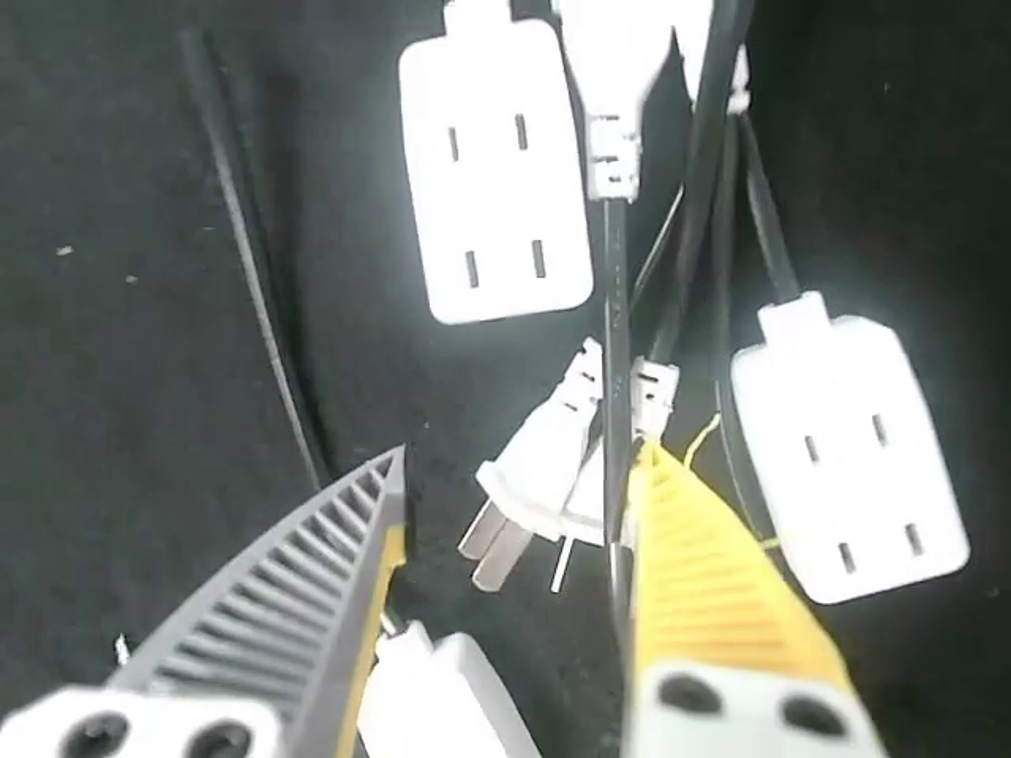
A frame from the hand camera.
Q1. A scanner reads this picture one horizontal line at a time, beginning with the top line. Which of the white plastic block at pixel (838, 425) or the plug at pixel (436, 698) does it reach first?
A) the plug
B) the white plastic block
A1. B

Q2. Viewed upside down, would the white plastic block at pixel (838, 425) look higher in the photo than the plug?
A) no
B) yes
A2. A

Q3. If the wrist camera rolled 180 degrees about its lens axis, on which side of the white plastic block at pixel (838, 425) would the plug appear, left or right?
A) left
B) right
A3. B

Q4. Is this statement true or false: the plug is not to the right of the white plastic block at pixel (838, 425)?
A) true
B) false
A4. A

